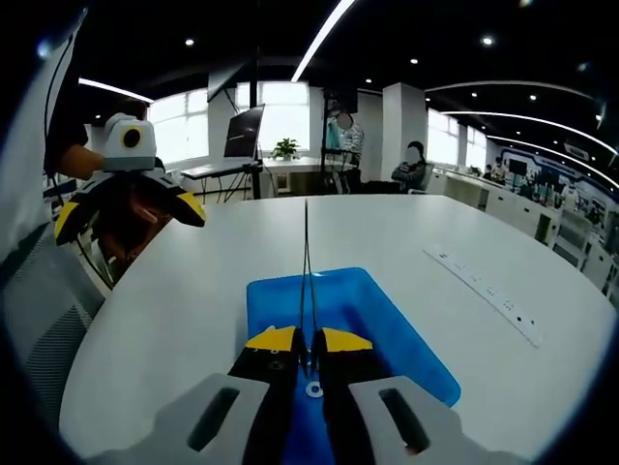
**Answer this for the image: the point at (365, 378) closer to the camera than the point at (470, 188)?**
yes

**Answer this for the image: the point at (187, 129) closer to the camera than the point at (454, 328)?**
no

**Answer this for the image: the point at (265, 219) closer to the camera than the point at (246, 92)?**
yes

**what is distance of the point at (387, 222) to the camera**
It's about 49 centimeters away.

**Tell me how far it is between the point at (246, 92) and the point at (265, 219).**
My estimate is 432 centimeters.

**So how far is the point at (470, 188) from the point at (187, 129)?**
Roughly 532 centimeters.

